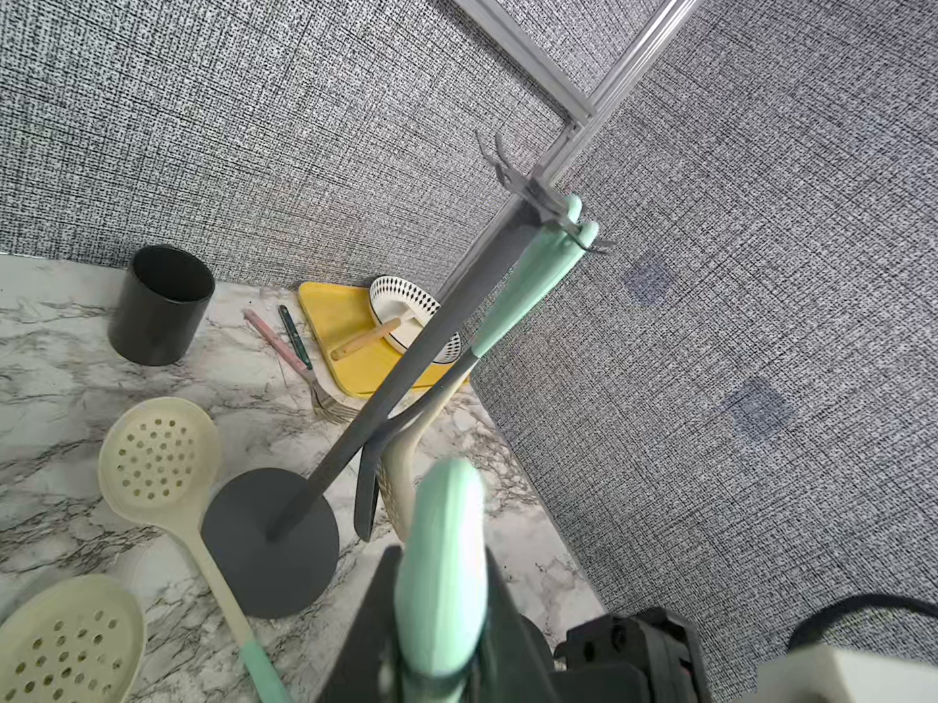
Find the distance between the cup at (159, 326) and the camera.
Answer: approx. 44.5 cm
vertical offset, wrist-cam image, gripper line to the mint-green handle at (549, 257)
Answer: 0.1 cm up
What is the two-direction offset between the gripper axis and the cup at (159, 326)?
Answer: 27.3 cm to the left and 12.2 cm down
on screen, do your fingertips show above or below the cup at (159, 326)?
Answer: below
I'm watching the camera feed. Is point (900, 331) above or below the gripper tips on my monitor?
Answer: above
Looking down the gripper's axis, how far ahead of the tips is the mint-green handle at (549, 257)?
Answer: approx. 18.0 cm
